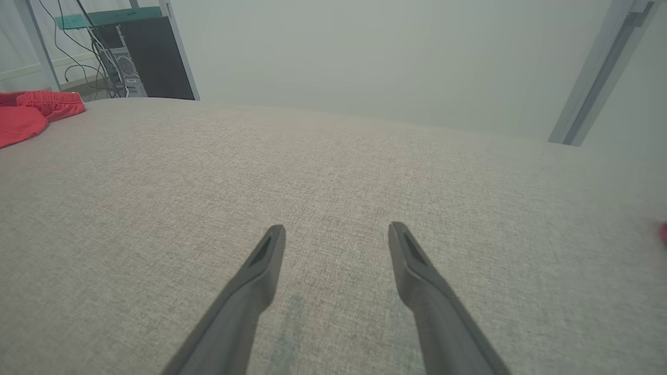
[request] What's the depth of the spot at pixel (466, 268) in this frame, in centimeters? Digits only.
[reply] 13.8
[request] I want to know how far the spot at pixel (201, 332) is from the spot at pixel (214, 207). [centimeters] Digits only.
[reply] 13.3
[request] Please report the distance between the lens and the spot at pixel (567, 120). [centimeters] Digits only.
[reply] 50.6
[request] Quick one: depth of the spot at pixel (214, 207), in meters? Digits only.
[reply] 0.181
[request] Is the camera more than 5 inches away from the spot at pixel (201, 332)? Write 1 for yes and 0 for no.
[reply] 0
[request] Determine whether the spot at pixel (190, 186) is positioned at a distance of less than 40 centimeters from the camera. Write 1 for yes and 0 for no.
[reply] 1
